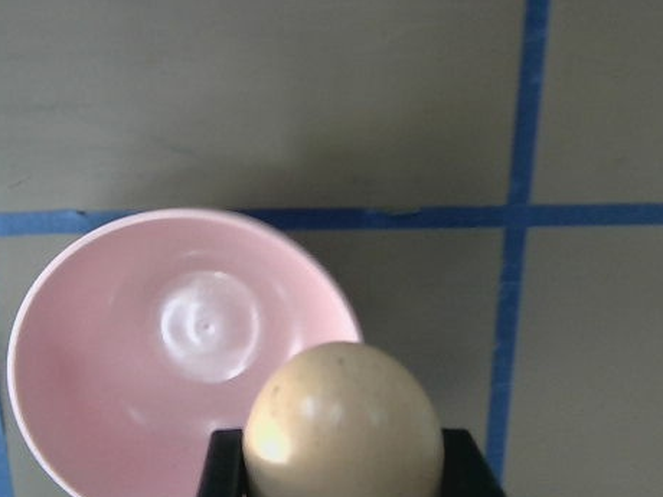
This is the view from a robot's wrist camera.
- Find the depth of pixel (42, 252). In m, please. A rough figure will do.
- Its depth is about 0.29 m.
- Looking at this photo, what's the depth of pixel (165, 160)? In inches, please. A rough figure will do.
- I'd say 11 in.
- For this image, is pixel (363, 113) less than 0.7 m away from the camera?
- Yes.
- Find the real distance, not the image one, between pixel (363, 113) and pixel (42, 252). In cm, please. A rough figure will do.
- approx 15 cm
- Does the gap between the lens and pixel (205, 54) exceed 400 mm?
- No.
